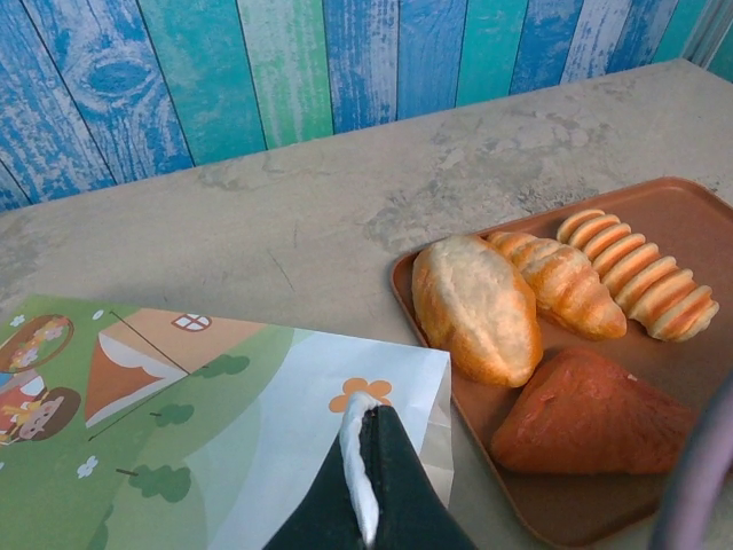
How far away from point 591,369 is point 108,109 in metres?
0.539

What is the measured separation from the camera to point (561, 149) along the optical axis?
0.567 meters

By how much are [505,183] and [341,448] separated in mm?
496

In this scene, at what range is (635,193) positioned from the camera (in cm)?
49.9

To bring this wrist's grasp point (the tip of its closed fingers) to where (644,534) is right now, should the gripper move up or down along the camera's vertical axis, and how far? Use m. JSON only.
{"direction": "down", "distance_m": 0.133}

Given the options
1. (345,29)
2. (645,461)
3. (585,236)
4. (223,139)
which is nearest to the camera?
(645,461)

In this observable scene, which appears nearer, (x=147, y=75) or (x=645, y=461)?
(x=645, y=461)

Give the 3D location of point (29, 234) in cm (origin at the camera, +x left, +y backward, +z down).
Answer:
(36.5, -47.5, -4.4)

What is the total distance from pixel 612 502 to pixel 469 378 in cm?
12.4

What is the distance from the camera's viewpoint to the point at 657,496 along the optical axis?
0.299 m

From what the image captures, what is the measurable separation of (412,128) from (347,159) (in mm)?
111

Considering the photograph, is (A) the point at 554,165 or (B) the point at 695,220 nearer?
(B) the point at 695,220

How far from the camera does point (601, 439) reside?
0.287 m

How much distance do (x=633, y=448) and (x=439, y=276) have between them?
176 mm

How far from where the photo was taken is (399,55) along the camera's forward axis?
1.886ft

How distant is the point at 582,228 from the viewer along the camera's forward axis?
16.41 inches

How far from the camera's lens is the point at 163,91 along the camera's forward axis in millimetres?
497

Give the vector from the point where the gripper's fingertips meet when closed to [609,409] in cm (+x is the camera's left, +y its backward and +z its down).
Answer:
(-16.0, -19.9, 5.6)

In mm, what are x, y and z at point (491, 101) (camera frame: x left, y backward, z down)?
(-179, -646, -252)

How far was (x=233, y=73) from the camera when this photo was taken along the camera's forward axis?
51.4 cm

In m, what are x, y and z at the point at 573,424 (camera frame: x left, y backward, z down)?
(-0.135, -0.293, 0.098)

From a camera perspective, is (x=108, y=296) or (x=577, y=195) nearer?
(x=108, y=296)

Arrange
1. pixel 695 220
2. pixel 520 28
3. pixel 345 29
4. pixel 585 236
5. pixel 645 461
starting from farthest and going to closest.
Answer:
pixel 520 28
pixel 345 29
pixel 695 220
pixel 585 236
pixel 645 461

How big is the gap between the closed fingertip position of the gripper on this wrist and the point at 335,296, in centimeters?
32.4

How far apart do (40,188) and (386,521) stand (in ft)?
2.012

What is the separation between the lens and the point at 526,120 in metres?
0.610

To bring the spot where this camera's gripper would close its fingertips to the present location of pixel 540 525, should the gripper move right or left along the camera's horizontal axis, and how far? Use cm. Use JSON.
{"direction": "right", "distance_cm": 11.1}
